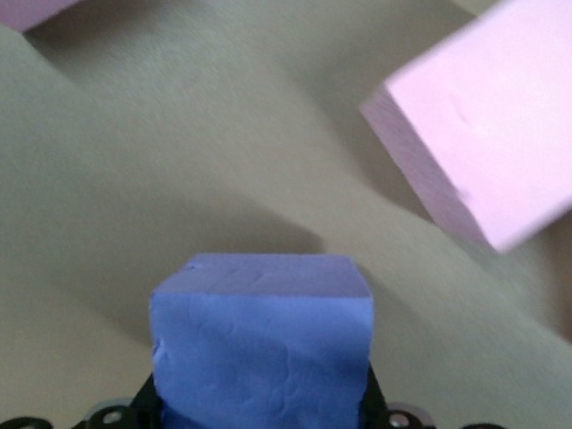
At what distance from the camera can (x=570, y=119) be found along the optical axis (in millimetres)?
128

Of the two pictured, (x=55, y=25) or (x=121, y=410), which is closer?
(x=121, y=410)

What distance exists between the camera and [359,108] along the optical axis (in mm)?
188

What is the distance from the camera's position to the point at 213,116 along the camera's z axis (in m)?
0.19

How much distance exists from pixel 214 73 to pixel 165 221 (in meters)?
0.07

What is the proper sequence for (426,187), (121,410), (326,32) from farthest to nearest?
(326,32) → (426,187) → (121,410)

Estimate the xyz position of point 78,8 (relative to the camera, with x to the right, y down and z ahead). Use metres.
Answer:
(-0.085, -0.084, 0.187)

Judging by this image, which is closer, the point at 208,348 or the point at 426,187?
the point at 208,348

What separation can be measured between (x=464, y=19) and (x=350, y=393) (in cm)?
15.3

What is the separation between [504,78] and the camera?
0.13m

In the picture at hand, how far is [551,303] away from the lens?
0.19 meters

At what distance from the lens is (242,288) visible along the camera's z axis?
0.12 m

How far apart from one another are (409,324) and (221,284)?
103 millimetres

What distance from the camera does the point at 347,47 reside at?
0.19m

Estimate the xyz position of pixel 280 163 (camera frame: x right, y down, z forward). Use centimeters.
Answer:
(-0.2, -2.2, 19.1)

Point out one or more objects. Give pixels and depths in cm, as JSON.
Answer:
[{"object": "purple block", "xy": [260, 373], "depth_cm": 12.0}]

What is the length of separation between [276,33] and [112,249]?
11.4 cm

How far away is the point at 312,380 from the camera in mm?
120
